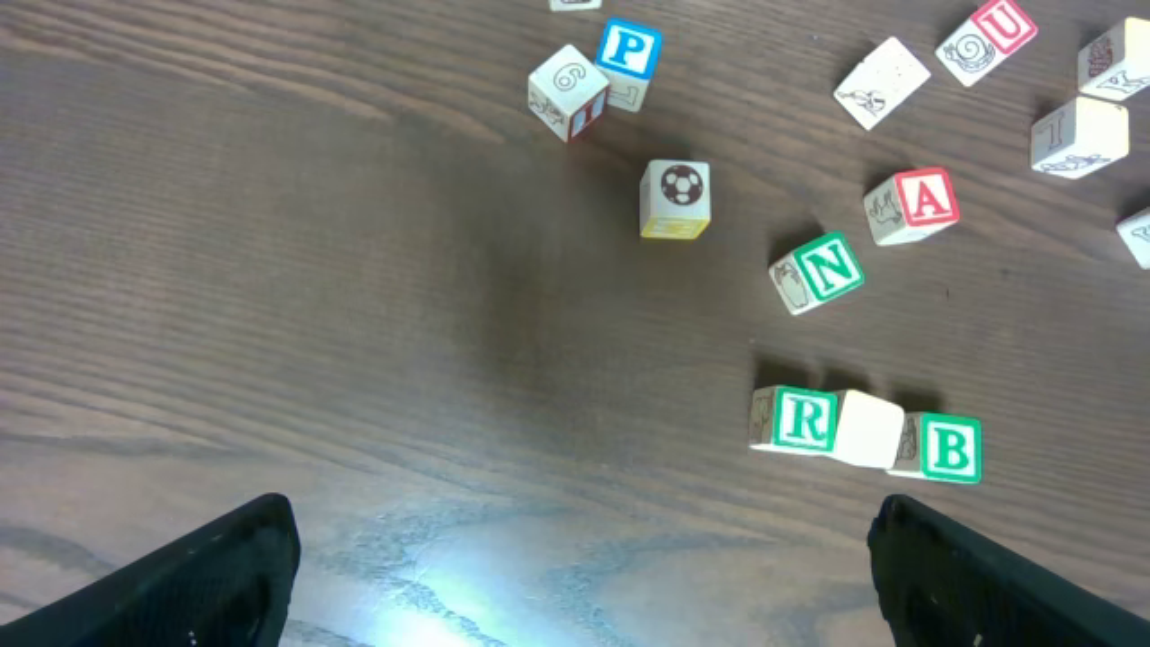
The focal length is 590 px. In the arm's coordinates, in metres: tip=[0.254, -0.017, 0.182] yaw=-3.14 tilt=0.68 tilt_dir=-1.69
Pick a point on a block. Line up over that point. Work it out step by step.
Block: pixel (884, 79)
Going straight down, the gripper lands at: (534, 479)
Offset right in the picture ≈ 0.178 m
Offset up in the picture ≈ 0.208 m
Picture right, in the arm's axes = (cos(yaw), sin(yaw)) = (cos(-3.14), sin(-3.14)) = (-1.000, -0.002)
Picture up, in the arm's axes = (-sin(yaw), cos(yaw)) = (0.002, -1.000)
Move = offset right * picture right + offset up * picture up = 0.178 * (-1.000, -0.002) + 0.208 * (0.002, -1.000) = (-0.178, -0.208) m
New position = tip + move = (0.254, -0.017) + (-0.178, -0.208) = (0.076, -0.225) m
Distance to move = sqrt((-0.178)^2 + (-0.208)^2) = 0.274 m
Lined up to begin with (within 0.02 m)? 0.274 >= 0.02, so no
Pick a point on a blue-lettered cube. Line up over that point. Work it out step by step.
Blue-lettered cube: pixel (629, 45)
Going straight down, the gripper lands at: (534, 479)
Offset right in the picture ≈ 0.041 m
Offset up in the picture ≈ 0.216 m
Picture right, in the arm's axes = (cos(yaw), sin(yaw)) = (cos(-3.14), sin(-3.14)) = (-1.000, -0.002)
Picture up, in the arm's axes = (-sin(yaw), cos(yaw)) = (0.002, -1.000)
Move = offset right * picture right + offset up * picture up = 0.041 * (-1.000, -0.002) + 0.216 * (0.002, -1.000) = (-0.041, -0.216) m
New position = tip + move = (0.254, -0.017) + (-0.041, -0.216) = (0.213, -0.233) m
Distance to move = sqrt((-0.041)^2 + (-0.216)^2) = 0.220 m
Lined up to begin with (within 0.02 m)? 0.220 >= 0.02, so no
